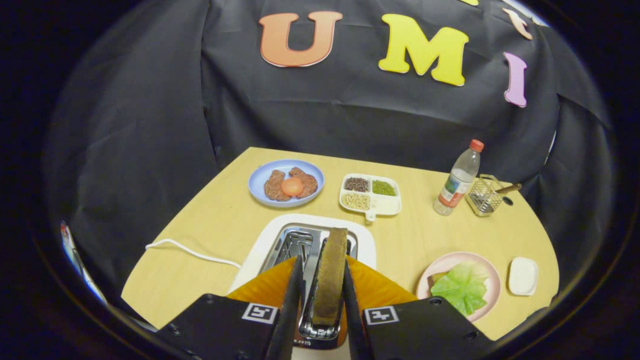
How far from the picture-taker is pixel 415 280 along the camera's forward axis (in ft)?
0.929

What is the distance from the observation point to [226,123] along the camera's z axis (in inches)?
29.43

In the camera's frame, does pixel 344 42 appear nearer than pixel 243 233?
No

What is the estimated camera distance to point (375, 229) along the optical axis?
1.346 feet

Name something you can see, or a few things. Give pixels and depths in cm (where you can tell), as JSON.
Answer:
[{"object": "wire basket", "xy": [484, 196]}, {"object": "white cable", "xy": [192, 252]}, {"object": "white toaster", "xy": [363, 236], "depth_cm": 19.4}, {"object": "small white dish", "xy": [523, 276]}, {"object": "bottle", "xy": [457, 181], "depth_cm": 37.6}, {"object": "pink plate", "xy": [485, 265]}]

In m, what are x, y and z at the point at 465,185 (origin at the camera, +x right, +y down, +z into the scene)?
(0.353, 0.019, 0.369)

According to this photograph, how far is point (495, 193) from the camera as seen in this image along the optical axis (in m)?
0.377

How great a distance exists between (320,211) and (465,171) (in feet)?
1.219

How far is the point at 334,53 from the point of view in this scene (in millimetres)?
547

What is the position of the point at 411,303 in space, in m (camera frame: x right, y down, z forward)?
(0.041, 0.067, 0.063)

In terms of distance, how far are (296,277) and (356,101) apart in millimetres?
693

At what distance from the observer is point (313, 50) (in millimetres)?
546

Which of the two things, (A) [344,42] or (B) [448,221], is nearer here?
(B) [448,221]

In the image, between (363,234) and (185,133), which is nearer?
(363,234)

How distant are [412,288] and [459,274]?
0.317 feet

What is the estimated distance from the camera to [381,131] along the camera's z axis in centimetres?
70.4

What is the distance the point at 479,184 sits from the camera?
0.452 metres

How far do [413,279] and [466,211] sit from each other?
0.337 m
